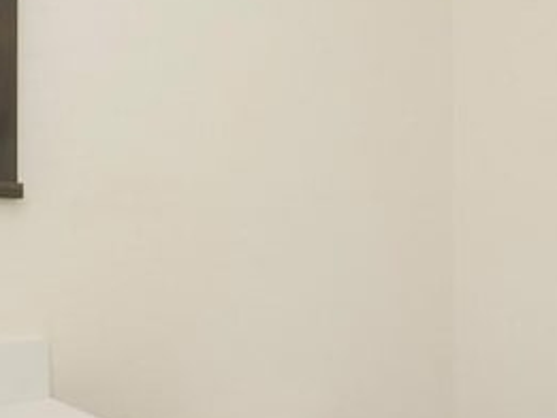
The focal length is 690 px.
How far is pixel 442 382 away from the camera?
1.96 m

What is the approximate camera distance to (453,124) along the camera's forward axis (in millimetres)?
2030

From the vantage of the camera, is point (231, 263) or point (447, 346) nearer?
point (231, 263)

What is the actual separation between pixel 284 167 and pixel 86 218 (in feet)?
1.62

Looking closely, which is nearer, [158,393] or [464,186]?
[158,393]

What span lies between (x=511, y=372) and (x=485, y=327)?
14 centimetres

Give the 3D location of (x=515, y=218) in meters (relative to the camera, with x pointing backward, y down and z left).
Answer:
(-1.87, 0.03, -0.66)

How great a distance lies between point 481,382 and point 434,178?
61 cm

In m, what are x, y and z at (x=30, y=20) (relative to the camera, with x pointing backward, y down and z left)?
(-1.30, -0.33, 0.44)

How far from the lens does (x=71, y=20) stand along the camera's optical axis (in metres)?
1.34

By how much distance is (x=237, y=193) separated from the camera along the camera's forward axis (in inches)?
60.8

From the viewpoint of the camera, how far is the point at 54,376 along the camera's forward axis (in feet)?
4.20

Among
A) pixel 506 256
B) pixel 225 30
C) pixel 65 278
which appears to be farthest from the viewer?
pixel 506 256

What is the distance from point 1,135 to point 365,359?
1021 millimetres

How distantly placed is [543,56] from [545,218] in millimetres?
435

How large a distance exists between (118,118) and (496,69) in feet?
3.60

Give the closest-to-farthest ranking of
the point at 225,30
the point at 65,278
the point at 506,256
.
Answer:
1. the point at 65,278
2. the point at 225,30
3. the point at 506,256

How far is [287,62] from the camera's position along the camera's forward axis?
1.66 m

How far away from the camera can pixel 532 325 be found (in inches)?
71.8

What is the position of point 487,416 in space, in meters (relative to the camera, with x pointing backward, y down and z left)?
(-1.91, 0.60, -0.60)

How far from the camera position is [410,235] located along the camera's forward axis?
190cm

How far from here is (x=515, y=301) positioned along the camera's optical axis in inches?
73.4

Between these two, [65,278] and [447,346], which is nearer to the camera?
[65,278]
